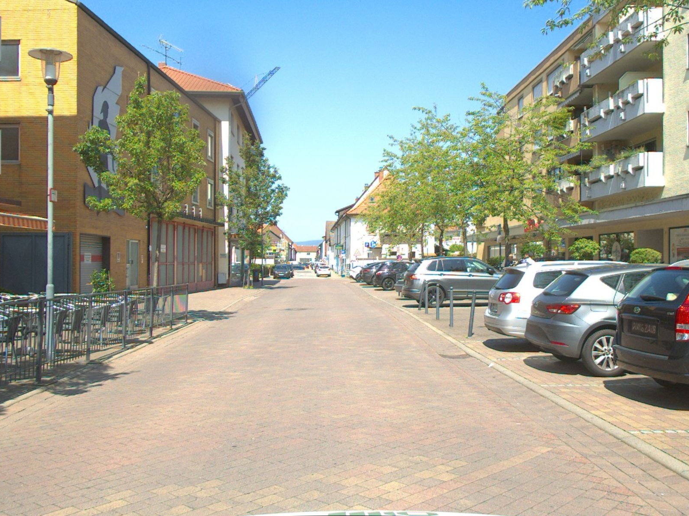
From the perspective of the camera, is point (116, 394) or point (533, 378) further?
point (533, 378)

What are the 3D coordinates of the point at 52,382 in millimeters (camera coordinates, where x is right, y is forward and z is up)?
(-3854, 9196, -1565)

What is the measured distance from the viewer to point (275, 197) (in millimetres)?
42904

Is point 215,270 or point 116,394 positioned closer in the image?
point 116,394

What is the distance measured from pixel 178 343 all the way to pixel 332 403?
766 cm

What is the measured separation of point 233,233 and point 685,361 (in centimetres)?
4146

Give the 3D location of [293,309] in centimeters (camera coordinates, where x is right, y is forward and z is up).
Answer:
(-174, 2397, -171)

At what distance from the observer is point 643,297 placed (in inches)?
298

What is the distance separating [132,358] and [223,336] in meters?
3.84

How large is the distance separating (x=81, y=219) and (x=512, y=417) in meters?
20.5

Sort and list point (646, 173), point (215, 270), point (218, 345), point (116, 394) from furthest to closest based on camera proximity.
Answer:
point (215, 270) > point (646, 173) > point (218, 345) > point (116, 394)

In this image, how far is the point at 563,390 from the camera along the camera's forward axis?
8488 mm

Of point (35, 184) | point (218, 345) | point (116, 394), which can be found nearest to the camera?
point (116, 394)

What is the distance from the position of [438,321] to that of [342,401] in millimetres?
10530

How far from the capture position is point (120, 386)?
890 centimetres

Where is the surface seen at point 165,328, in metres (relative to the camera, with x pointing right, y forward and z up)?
(-4.47, 17.36, -1.67)

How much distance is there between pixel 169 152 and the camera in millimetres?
18501

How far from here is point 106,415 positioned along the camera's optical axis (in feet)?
23.5

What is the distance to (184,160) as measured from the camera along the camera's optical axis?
1809cm

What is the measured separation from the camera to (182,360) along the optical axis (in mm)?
11571

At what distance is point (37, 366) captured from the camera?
34.2ft

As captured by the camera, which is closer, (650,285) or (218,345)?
(650,285)

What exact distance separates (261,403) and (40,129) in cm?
2008
